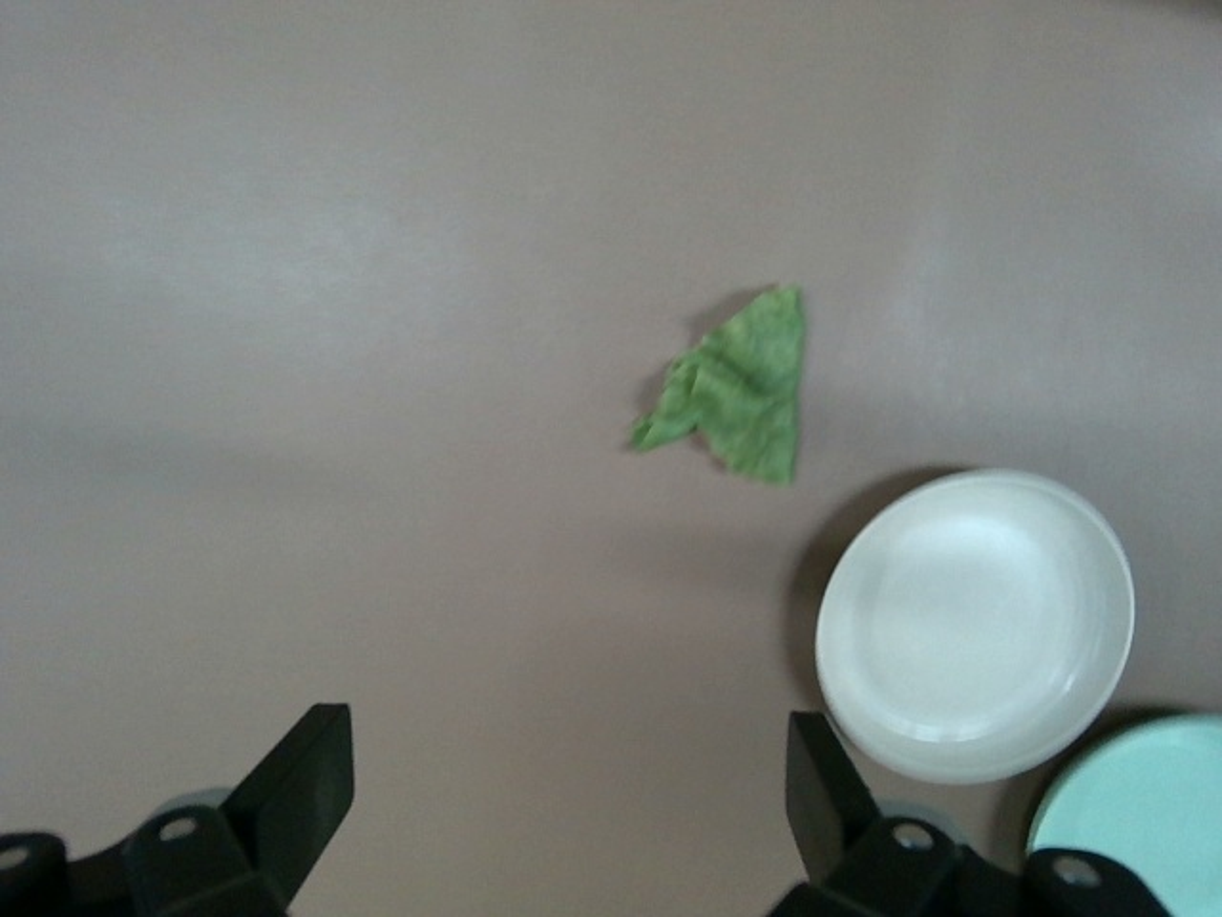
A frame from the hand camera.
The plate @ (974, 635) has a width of 202 mm.
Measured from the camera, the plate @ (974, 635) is 466 mm away.
